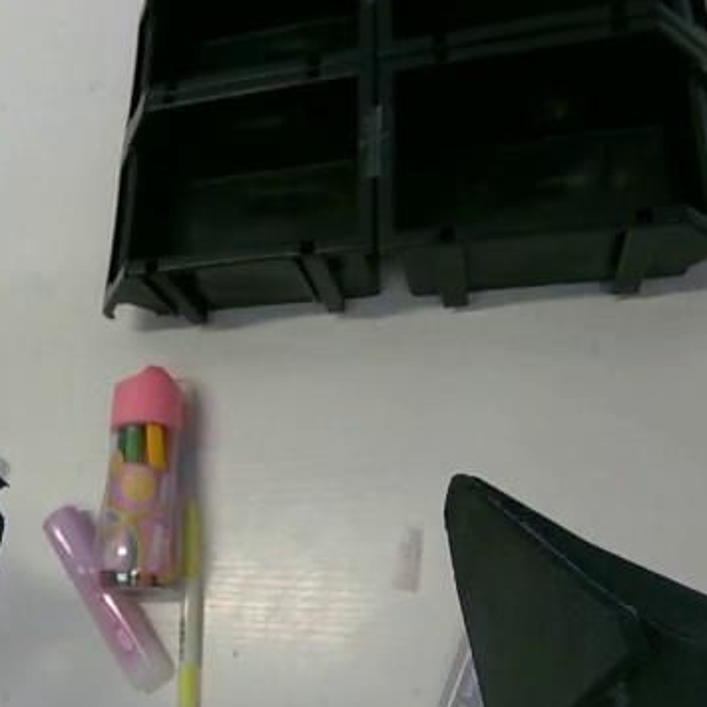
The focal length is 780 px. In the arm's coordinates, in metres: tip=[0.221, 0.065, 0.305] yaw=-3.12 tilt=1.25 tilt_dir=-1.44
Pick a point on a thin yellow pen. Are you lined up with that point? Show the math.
Thin yellow pen: at (190, 612)
Where the gripper would land if it went straight down: (425, 616)
Error right in the image ≈ -0.129 m
Error up in the image ≈ 0.005 m
Image right, in the arm's axes = (cos(yaw), sin(yaw)) = (cos(-3.12), sin(-3.12)) = (-1.000, -0.022)
Image up, in the arm's axes = (-sin(yaw), cos(yaw)) = (0.022, -1.000)
Move = error right × image right + error up × image up = -0.129 × (-1.000, -0.022) + 0.005 × (0.022, -1.000) = (0.129, -0.002) m
New position = tip + move = (0.221, 0.065) + (0.129, -0.002) = (0.350, 0.063) m
Distance to move = √(0.129² + (-0.002)²) = 0.129 m
Lined up (within 0.02 m)? 0.129 ≥ 0.02, so no
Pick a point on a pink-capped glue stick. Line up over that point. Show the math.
Pink-capped glue stick: at (128, 636)
Where the gripper would land if it went straight down: (425, 616)
Error right in the image ≈ -0.163 m
Error up in the image ≈ -0.008 m
Image right, in the arm's axes = (cos(yaw), sin(yaw)) = (cos(-3.12), sin(-3.12)) = (-1.000, -0.022)
Image up, in the arm's axes = (-sin(yaw), cos(yaw)) = (0.022, -1.000)
Move = error right × image right + error up × image up = -0.163 × (-1.000, -0.022) + (-0.008) × (0.022, -1.000) = (0.163, 0.012) m
New position = tip + move = (0.221, 0.065) + (0.163, 0.012) = (0.384, 0.077) m
Distance to move = √(0.163² + 0.012²) = 0.163 m
Lined up before the move (within 0.02 m)? 0.163 ≥ 0.02, so no
